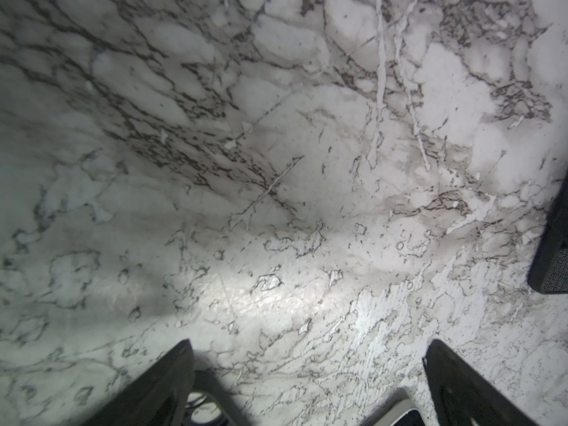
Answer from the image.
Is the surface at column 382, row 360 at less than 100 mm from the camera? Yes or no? No.
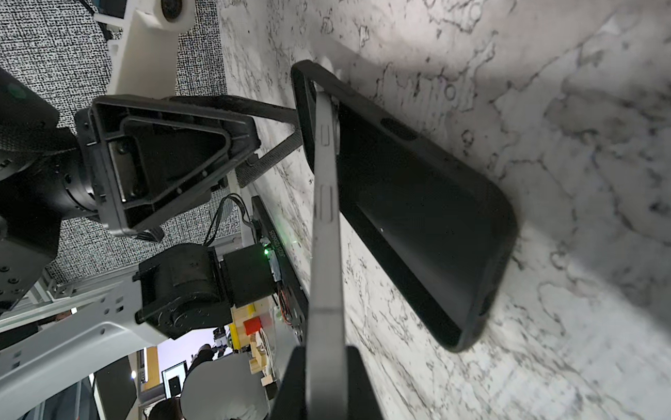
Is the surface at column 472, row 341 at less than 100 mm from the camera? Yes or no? No.
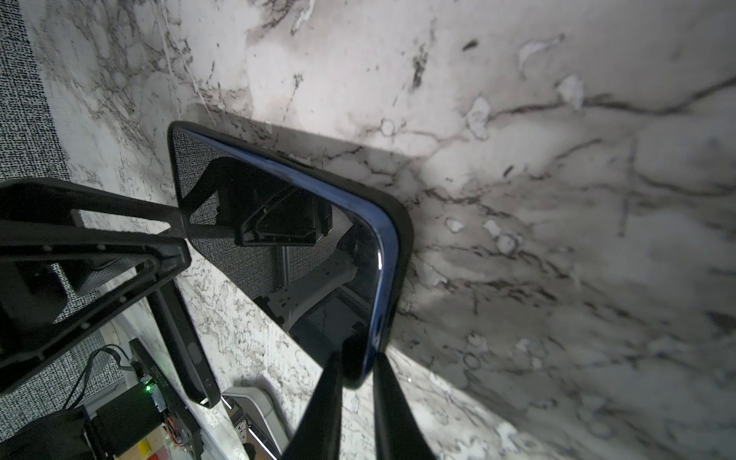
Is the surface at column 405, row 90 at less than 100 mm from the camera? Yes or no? Yes.
